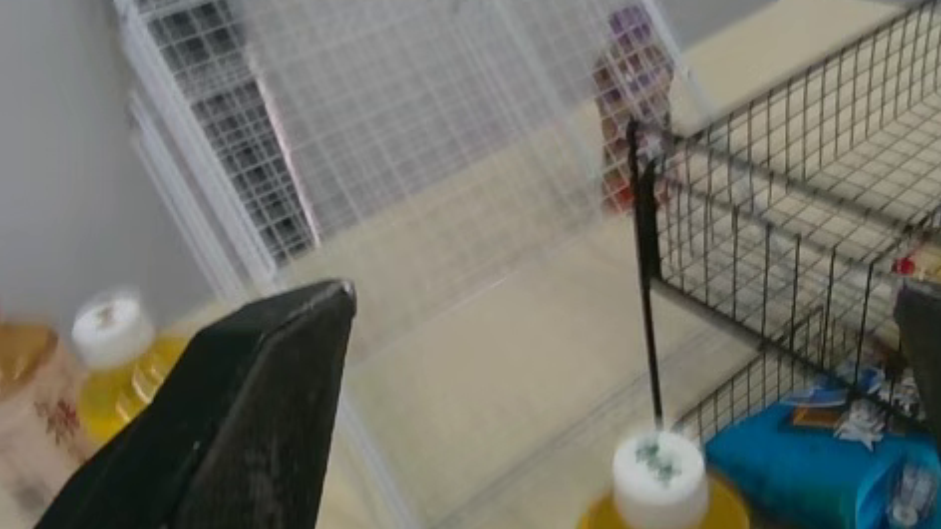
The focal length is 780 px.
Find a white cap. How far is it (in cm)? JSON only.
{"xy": [658, 466], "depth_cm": 23.5}
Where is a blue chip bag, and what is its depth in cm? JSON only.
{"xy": [840, 470], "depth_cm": 30.8}
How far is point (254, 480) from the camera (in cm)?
6.9
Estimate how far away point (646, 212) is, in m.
0.301
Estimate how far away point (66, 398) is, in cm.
39.8
